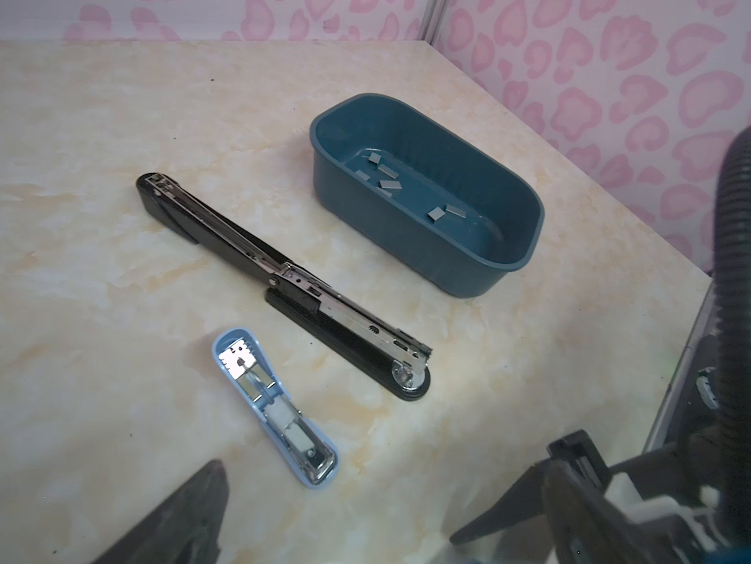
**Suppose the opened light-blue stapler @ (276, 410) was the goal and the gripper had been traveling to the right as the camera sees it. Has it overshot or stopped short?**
overshot

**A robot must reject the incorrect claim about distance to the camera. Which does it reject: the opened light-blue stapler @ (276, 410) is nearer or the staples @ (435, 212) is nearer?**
the staples is nearer

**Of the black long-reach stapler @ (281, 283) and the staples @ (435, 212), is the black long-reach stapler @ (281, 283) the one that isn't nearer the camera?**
no

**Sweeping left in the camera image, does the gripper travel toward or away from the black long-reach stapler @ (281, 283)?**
toward

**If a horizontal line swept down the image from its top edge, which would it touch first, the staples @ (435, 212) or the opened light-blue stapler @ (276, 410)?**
the staples

